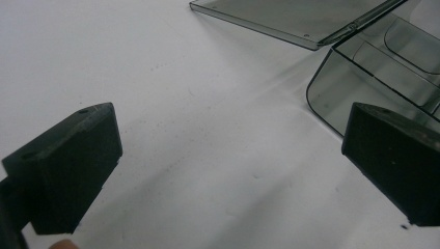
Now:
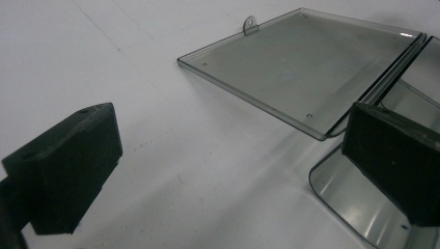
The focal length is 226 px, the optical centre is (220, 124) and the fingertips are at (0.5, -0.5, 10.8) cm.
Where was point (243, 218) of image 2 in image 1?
[245, 123]
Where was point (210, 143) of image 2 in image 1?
[217, 68]
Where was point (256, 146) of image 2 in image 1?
[260, 73]
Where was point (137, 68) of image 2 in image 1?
[153, 11]
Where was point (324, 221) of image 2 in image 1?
[319, 132]
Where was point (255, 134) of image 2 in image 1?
[260, 65]
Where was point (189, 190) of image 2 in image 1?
[197, 100]
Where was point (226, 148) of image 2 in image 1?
[232, 73]
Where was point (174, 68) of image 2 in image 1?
[187, 13]
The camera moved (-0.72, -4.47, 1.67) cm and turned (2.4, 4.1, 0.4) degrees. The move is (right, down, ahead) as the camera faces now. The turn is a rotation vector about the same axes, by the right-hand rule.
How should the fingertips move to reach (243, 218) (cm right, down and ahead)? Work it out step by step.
Match in image 1: (245, 123)
Lens distortion: small
Corrected for the turn = (245, 123) rotated by (-2.4, -4.1, -0.4) degrees = (229, 132)
Parallax in y = 132 - 218 = -86 px
Pixels from centre = 132 - 124 = 8 px
Depth = (focal length * move down - pixels from centre * move ahead) / parallax = (226 * (-4.47) - 8 * 1.67) / (-86) = (-1010.22 - 13.36) / (-86) = -1023.58 / (-86) = 11.9 cm
Right of the camera = (x - centre x) * depth / focal length = (243 - 220) * 11.9 / 226 = 1.2 cm
Down from the camera = (y - centre y) * depth / focal length = (218 - 124) * 11.9 / 226 = 4.9 cm
Offset = (right, down, depth) - fingertips = (1.2, 4.9, 11.9) - (0.5, -0.5, 10.8) = (0.7, 5.4, 1.1) cm
Between the fingers? no
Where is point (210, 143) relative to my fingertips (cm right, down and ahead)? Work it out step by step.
Match in image 1: (217, 68)
Lens distortion: small
Corrected for the turn = (217, 68) rotated by (-2.4, -4.1, -0.4) degrees = (201, 78)
Parallax in y = 78 - 143 = -65 px
Pixels from centre = 78 - 124 = -46 px
Depth = (focal length * move down - pixels from centre * move ahead) / parallax = (226 * (-4.47) - (-46) * 1.67) / (-65) = (-1010.22 - (-76.82)) / (-65) = -933.4 / (-65) = 14.4 cm
Right of the camera = (x - centre x) * depth / focal length = (210 - 220) * 14.4 / 226 = -0.6 cm
Down from the camera = (y - centre y) * depth / focal length = (143 - 124) * 14.4 / 226 = 1.2 cm
Offset = (right, down, depth) - fingertips = (-0.6, 1.2, 14.4) - (0.5, -0.5, 10.8) = (-1.1, 1.7, 3.6) cm
Between the fingers? no
